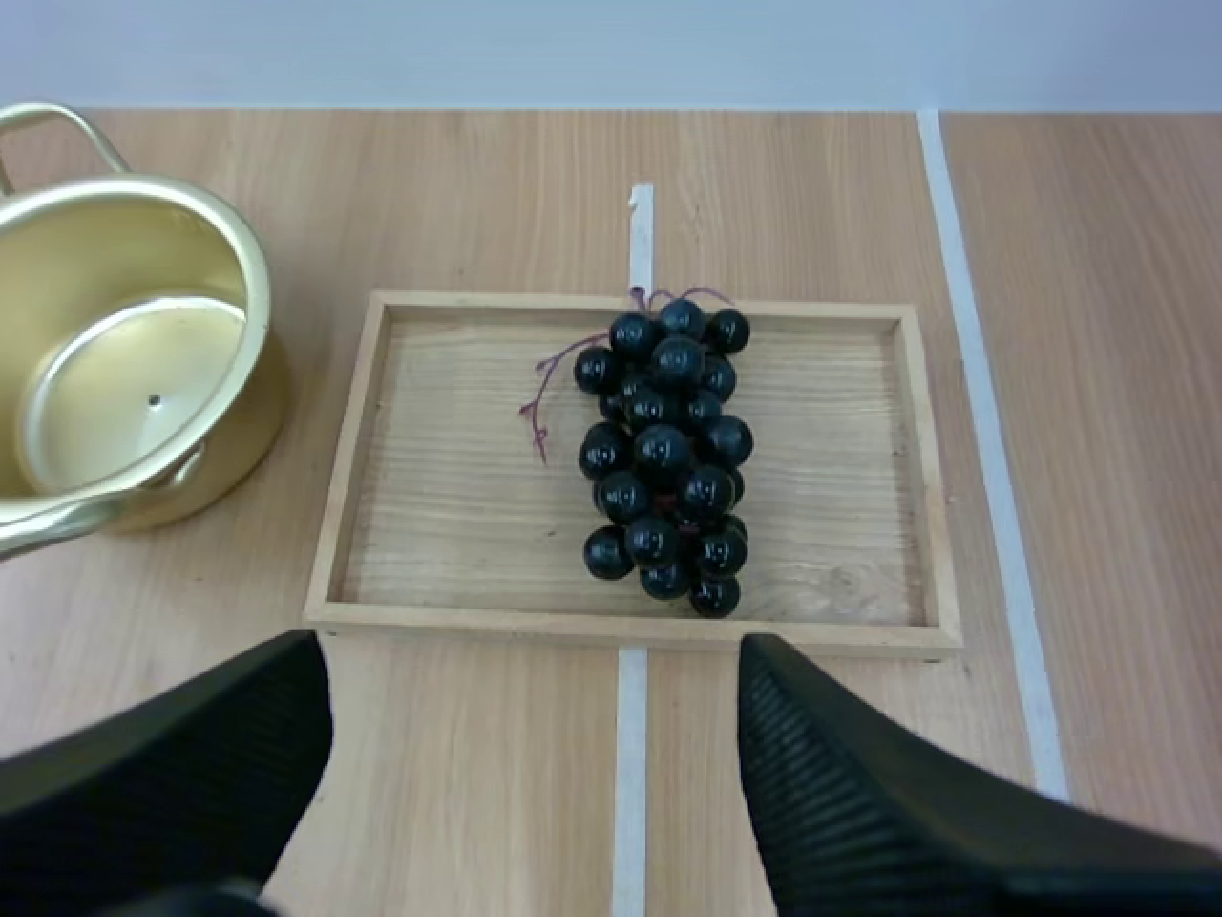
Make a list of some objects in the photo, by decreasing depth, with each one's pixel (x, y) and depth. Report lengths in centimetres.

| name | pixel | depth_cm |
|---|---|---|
| gold metal pot | [144, 371] | 36.5 |
| wooden tray | [443, 514] | 32.9 |
| black grape bunch | [665, 457] | 27.8 |

